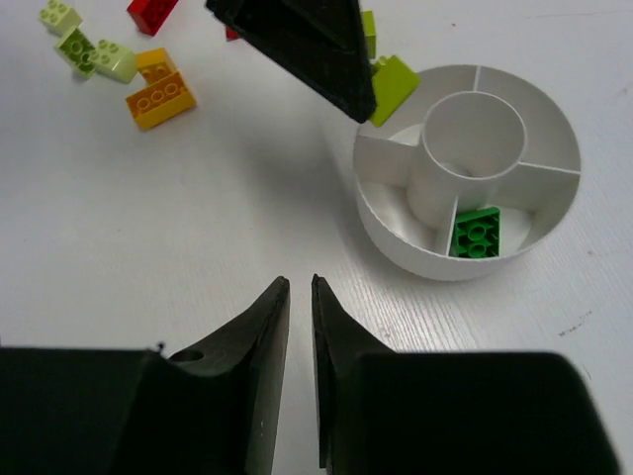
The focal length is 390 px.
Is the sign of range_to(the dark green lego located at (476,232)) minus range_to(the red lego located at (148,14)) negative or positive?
negative
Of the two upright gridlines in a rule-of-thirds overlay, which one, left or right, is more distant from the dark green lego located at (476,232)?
left
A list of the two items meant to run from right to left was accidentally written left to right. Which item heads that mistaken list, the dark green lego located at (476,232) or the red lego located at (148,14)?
the red lego
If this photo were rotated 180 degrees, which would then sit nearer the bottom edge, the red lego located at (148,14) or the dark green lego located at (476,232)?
the red lego
